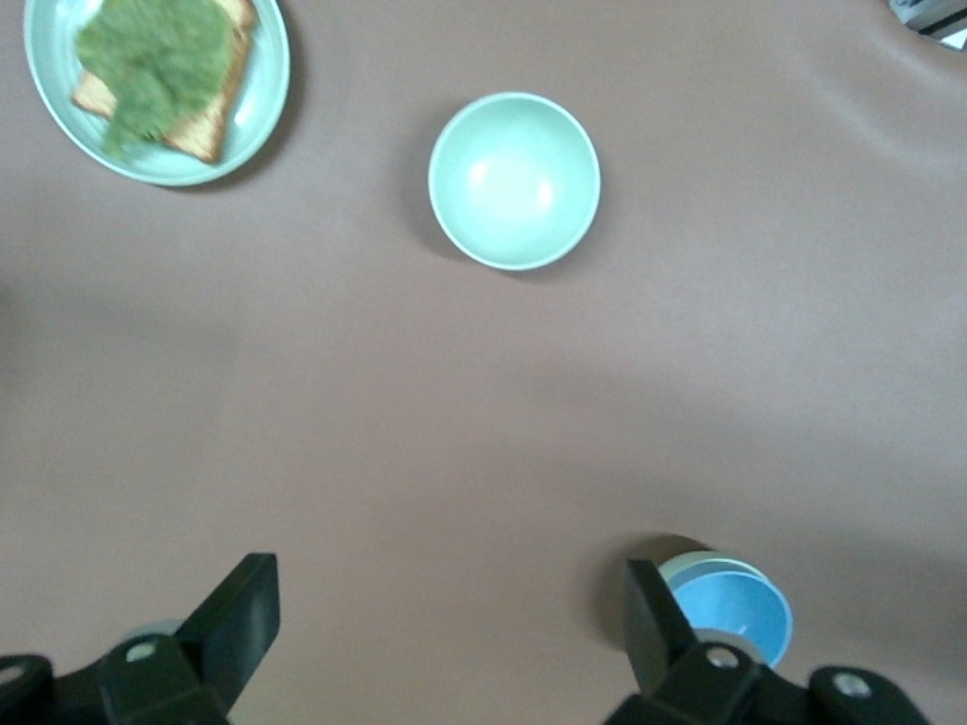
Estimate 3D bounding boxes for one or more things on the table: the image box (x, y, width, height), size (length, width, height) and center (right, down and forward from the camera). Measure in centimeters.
1. mint green bowl: [429, 92, 171, 178], [13.6, 13.3, 4.8], [2.5, -14.9, 49.5] cm

